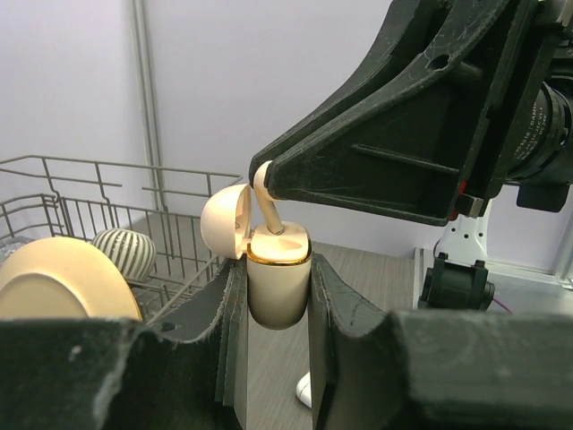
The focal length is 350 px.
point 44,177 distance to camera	24.8 inches.
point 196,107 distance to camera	35.3 inches.
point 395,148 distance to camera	5.5 inches.
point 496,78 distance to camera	5.2 inches.
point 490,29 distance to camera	5.2 inches.
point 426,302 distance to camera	20.6 inches.
